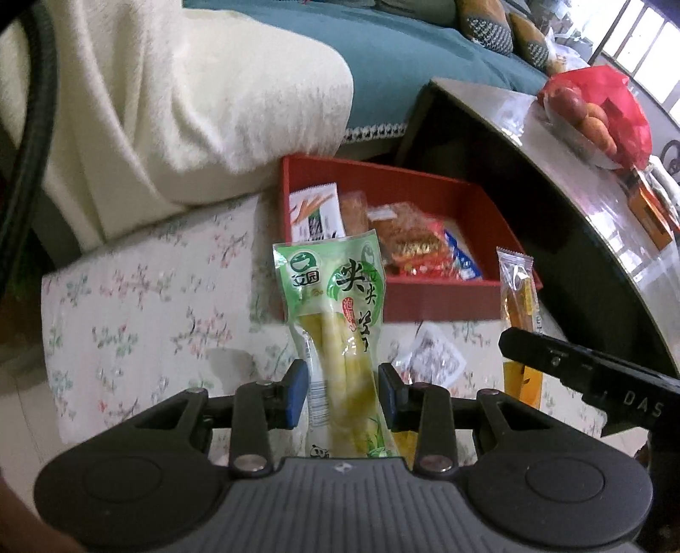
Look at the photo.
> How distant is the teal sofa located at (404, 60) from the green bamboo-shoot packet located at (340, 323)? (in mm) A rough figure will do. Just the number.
434
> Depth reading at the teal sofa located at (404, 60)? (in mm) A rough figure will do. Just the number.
370
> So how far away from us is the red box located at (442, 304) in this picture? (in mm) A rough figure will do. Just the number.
308
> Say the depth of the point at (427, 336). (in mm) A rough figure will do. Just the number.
320
